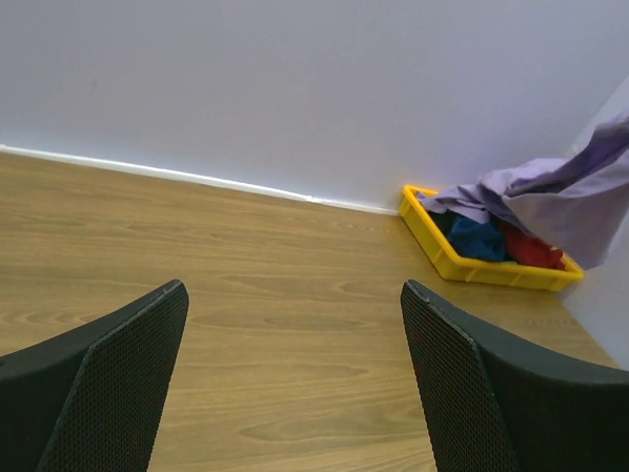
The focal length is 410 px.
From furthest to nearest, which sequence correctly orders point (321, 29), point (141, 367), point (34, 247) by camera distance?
point (321, 29) > point (34, 247) > point (141, 367)

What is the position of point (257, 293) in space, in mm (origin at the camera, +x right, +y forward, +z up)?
(-80, 577, -81)

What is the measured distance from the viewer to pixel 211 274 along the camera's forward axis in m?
0.57

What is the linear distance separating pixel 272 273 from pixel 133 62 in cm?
38.4

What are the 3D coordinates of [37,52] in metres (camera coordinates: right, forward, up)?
(-0.394, 0.575, 0.262)

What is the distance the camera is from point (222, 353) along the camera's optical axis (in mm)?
479

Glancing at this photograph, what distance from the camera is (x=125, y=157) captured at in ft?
2.32

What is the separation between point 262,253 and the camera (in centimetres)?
64.9

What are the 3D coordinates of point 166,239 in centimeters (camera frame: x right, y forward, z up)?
(-21.5, 59.4, -0.5)

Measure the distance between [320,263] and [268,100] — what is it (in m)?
0.29

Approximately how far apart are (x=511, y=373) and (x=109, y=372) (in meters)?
0.08

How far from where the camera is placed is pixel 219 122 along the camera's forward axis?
2.333 ft

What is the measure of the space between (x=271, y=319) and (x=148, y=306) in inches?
17.45

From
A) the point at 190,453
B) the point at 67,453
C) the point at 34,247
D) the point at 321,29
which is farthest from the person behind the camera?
the point at 321,29

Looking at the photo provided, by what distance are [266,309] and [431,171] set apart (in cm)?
53.7

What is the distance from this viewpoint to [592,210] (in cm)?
58.5

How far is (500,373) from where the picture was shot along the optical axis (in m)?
0.07

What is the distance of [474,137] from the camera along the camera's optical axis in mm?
880

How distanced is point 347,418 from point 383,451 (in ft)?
0.17

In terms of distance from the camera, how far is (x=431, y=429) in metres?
0.12

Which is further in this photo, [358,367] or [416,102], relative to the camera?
[416,102]

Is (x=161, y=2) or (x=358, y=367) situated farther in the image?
(x=161, y=2)

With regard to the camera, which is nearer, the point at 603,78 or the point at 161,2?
the point at 161,2
